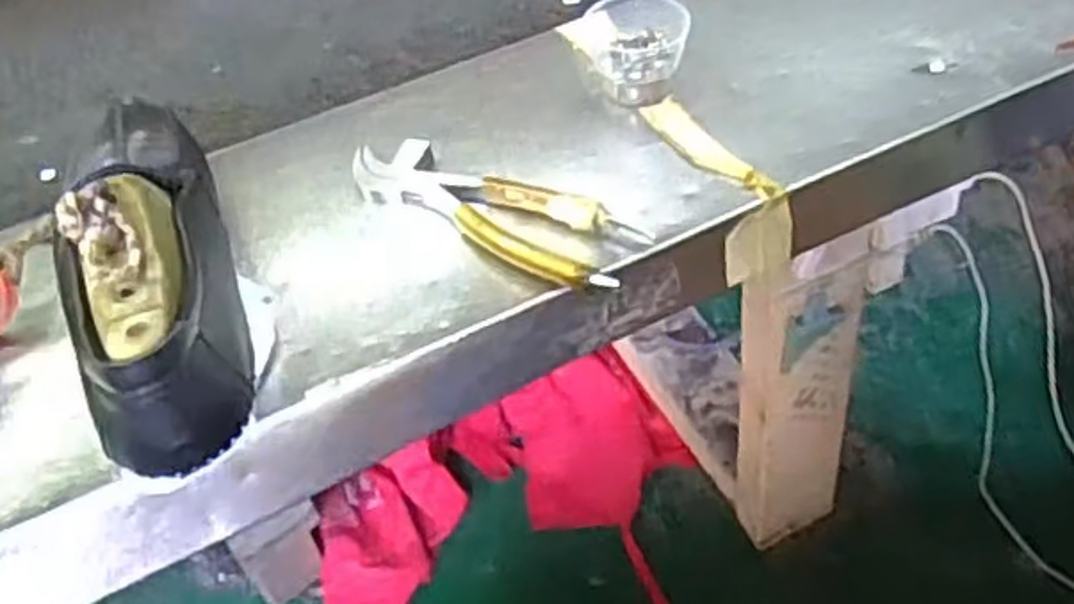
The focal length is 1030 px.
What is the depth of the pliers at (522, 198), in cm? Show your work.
Opposite edges: (364, 146), (631, 240)
True size parallel to the image plane ≈ 16.1 cm
Size in pixels = sqrt((631 - 364)^2 + (240 - 146)^2) = 283 px
Distance from the camera = focal length * true size / size in pixels = 1030 * 16.1 / 283 = 58.6 cm
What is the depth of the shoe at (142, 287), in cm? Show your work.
Opposite edges: (111, 106), (192, 473)
True size parallel to the image plane ≈ 19.1 cm
Size in pixels = sqrt((192 - 111)^2 + (473 - 106)^2) = 376 px
Distance from the camera = focal length * true size / size in pixels = 1030 * 19.1 / 376 = 52.3 cm
